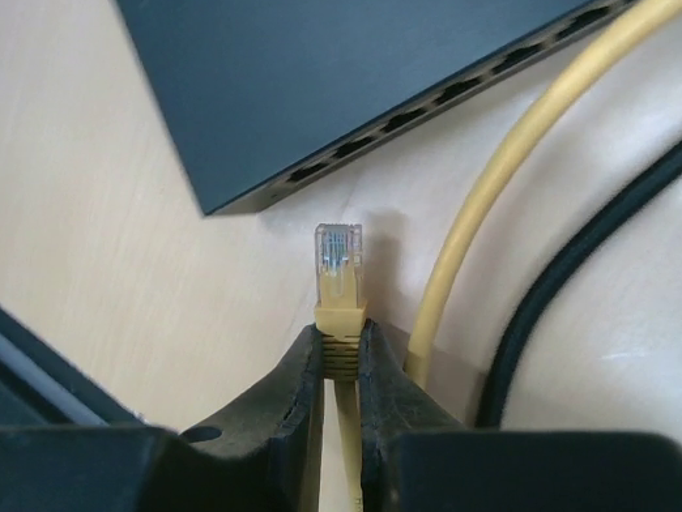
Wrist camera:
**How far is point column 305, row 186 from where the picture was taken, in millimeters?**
about 152 mm

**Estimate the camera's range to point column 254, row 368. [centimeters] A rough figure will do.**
about 17 cm

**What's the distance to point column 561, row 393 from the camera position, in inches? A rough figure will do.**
about 5 in

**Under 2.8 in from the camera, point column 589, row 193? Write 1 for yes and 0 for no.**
0

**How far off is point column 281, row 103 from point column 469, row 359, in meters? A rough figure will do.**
about 0.08 m

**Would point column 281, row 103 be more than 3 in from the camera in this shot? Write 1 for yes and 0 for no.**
1

